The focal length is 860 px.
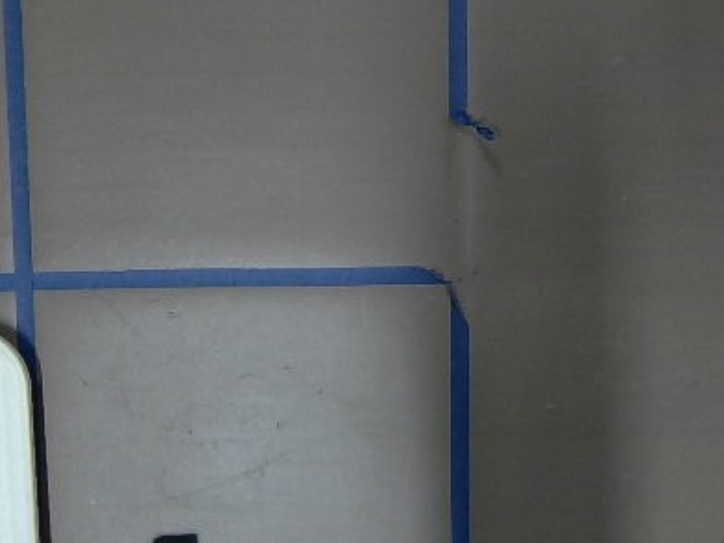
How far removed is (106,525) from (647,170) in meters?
0.361

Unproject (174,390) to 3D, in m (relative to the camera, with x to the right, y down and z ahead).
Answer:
(-0.104, 0.066, 0.485)

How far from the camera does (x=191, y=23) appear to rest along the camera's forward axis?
0.463 metres

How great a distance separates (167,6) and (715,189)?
31.4cm

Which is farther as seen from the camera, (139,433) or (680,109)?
(139,433)

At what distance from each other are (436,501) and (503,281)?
0.130 metres

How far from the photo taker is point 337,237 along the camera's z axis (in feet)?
1.546

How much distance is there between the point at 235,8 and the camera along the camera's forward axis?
0.461 meters

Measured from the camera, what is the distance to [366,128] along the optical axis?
0.464 m

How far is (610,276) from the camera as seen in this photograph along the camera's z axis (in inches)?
18.37

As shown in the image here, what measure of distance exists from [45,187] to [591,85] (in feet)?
0.994

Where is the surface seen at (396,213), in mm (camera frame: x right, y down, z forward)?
(19, -32, 468)

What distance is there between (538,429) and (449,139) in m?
0.169

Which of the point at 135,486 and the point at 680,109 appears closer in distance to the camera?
the point at 680,109

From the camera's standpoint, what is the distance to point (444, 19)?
1.496 feet

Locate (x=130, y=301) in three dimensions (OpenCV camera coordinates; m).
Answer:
(-0.128, 0.017, 0.481)

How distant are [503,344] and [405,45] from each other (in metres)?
0.172

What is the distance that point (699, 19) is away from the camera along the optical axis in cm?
45.0

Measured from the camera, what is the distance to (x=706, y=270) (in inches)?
18.26

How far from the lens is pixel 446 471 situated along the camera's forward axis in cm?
48.3
